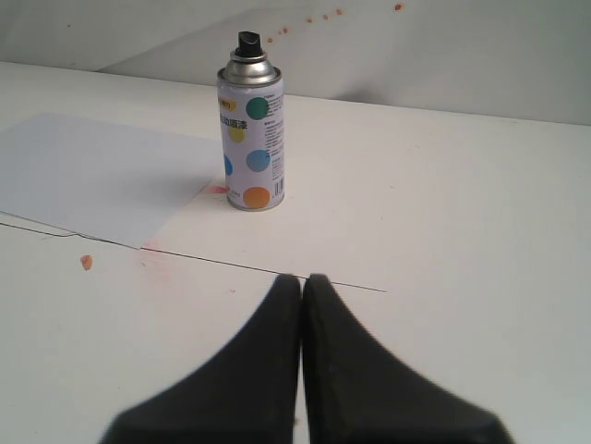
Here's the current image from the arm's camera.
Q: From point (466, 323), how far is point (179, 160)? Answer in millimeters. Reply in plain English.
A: About 366 mm apart.
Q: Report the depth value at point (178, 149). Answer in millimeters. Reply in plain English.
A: It's 573 mm away.
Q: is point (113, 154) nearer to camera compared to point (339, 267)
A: no
